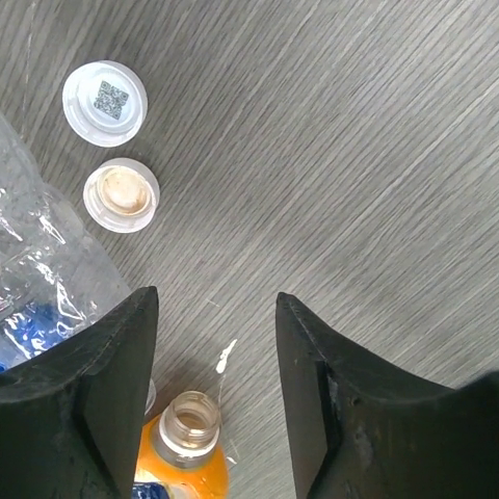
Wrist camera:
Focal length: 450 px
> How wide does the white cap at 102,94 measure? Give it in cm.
about 3.2 cm
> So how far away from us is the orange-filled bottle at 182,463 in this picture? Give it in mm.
about 223 mm
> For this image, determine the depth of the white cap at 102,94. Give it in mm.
about 174 mm
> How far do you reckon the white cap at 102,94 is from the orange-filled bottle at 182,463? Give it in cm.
about 17.6 cm
